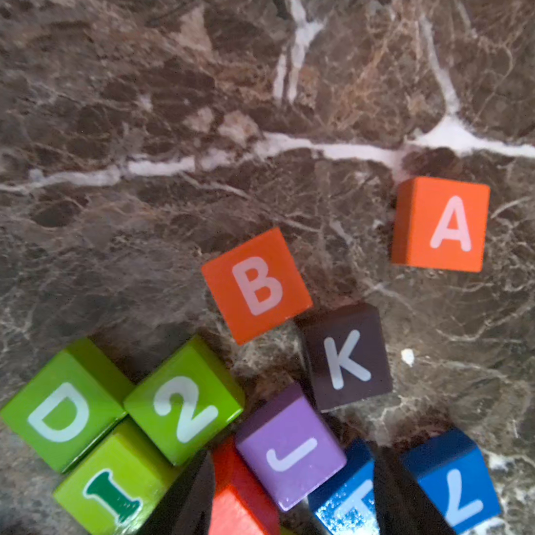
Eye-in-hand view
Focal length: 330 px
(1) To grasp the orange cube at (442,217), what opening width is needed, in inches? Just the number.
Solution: 1.3
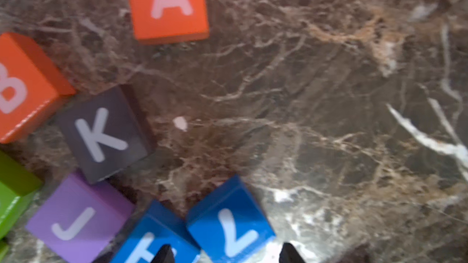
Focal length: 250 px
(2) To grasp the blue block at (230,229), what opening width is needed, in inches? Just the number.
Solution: 1.2
